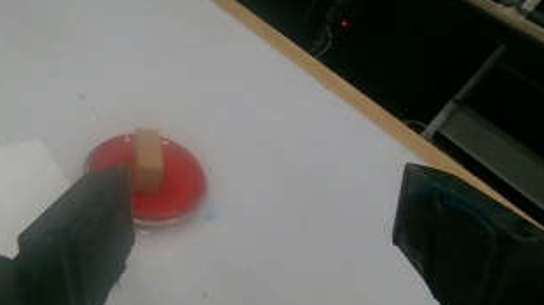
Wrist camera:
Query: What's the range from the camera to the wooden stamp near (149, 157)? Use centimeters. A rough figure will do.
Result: 22 centimeters
